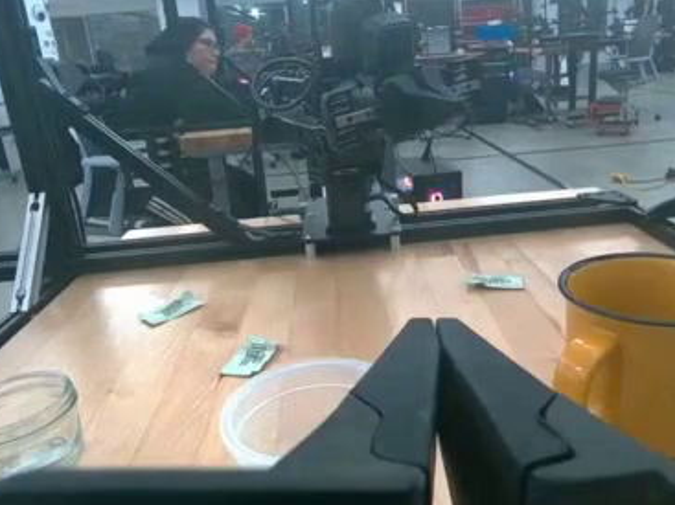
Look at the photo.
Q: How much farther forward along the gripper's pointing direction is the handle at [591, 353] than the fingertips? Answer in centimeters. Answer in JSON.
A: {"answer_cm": 18.8}
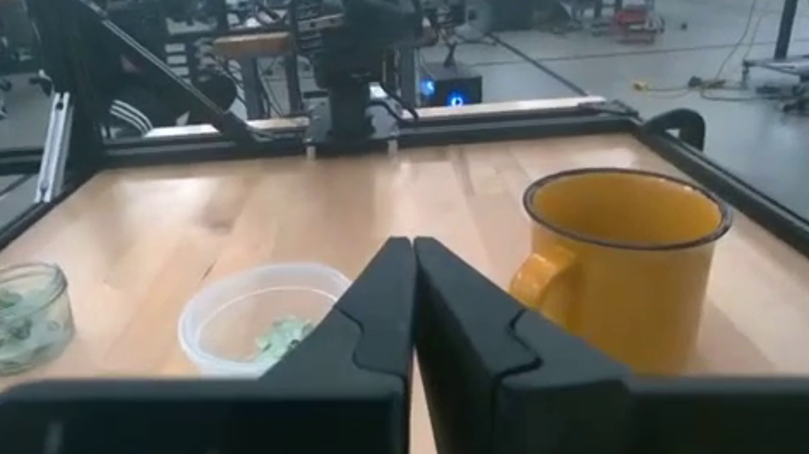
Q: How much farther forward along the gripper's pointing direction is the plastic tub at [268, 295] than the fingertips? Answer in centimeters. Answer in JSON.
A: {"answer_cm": 22.5}
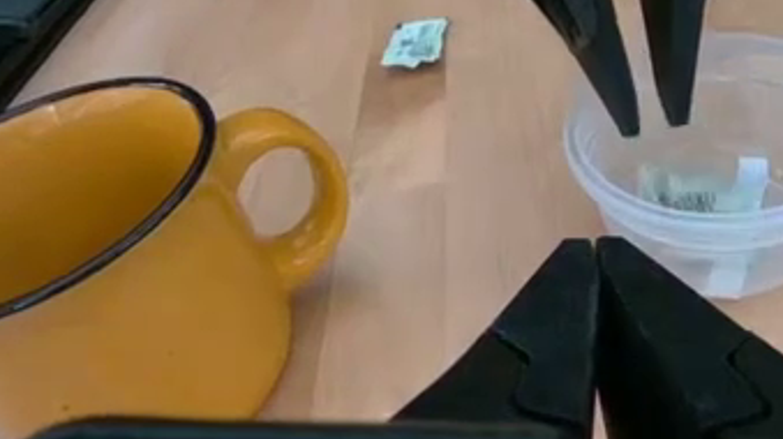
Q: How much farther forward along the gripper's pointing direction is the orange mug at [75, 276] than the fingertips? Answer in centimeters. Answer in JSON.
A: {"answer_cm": 6.8}
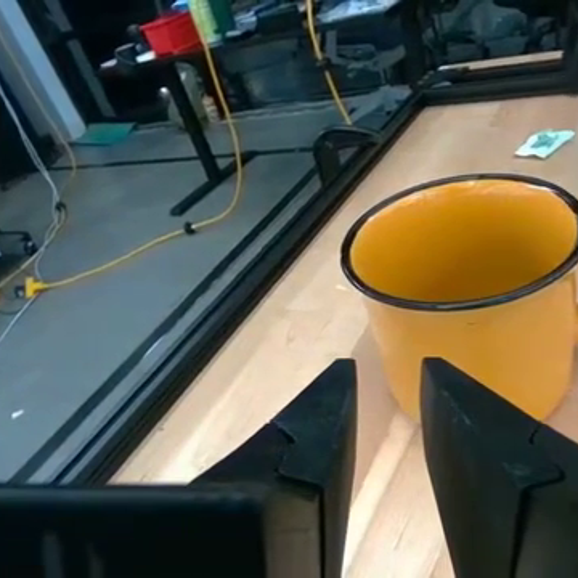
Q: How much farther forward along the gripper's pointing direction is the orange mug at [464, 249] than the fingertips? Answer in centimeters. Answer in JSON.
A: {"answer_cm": 18.7}
